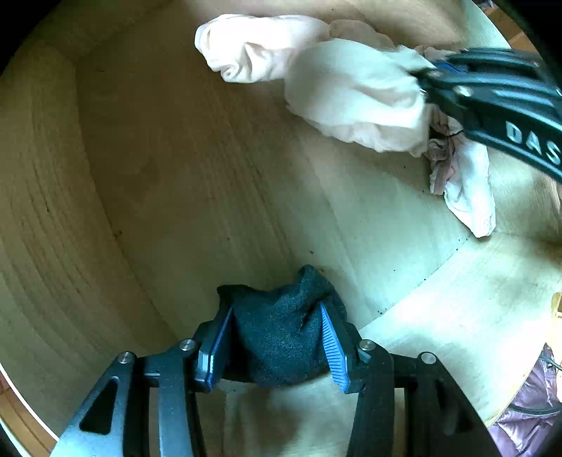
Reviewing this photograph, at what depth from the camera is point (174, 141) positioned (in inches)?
5.00

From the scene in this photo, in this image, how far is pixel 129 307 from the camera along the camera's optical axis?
11.4 cm

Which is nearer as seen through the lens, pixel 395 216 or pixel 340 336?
pixel 340 336

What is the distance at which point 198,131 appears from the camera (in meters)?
0.128

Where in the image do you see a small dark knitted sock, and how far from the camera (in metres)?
[281, 327], 0.095 metres

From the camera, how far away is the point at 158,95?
0.120m

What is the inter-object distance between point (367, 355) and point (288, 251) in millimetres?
91

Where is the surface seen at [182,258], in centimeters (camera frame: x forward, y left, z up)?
(13.8, 6.6, -0.9)

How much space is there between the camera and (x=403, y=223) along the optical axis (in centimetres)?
14.7

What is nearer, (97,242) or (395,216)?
(97,242)

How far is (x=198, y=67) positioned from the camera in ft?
0.395

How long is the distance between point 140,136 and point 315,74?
5.10 inches

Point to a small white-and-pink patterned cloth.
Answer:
[467,186]

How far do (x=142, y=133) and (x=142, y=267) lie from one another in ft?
0.327

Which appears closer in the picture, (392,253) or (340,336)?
(340,336)

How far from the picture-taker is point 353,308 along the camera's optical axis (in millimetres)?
150

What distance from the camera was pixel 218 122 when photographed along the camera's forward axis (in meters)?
0.129

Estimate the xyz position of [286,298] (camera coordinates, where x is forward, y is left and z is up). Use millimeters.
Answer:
(98, -4, -25)

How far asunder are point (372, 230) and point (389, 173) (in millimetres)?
47
